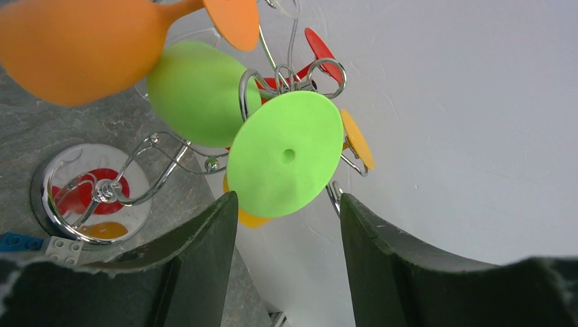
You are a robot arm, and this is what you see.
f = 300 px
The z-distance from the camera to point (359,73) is 48.8 cm.
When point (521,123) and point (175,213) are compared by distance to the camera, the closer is point (521,123).
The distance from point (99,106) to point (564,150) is 68.0 cm.
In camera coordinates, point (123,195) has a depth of 39.9 cm.
